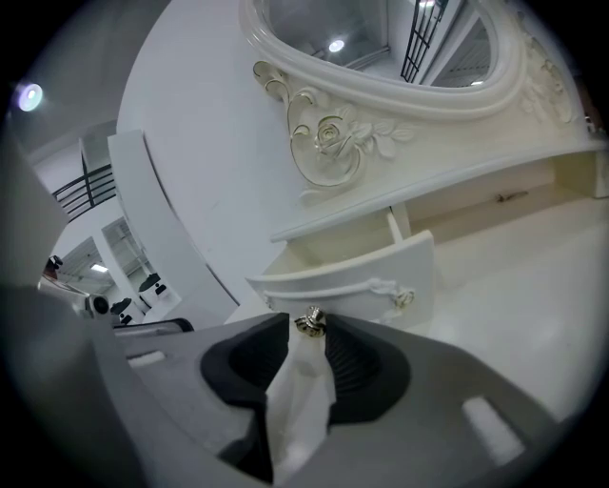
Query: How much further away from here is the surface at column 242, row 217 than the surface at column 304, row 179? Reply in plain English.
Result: 18.9 centimetres.
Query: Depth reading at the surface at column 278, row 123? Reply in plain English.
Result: 25.9 centimetres from the camera.
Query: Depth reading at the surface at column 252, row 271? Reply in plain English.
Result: Approximately 58.9 centimetres.
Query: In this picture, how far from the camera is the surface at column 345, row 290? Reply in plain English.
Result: About 7.8 centimetres from the camera.
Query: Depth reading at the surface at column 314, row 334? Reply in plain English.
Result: The camera is 8.5 centimetres from the surface at column 314, row 334.
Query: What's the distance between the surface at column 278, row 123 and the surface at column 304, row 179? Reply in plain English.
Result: They're about 15.3 centimetres apart.
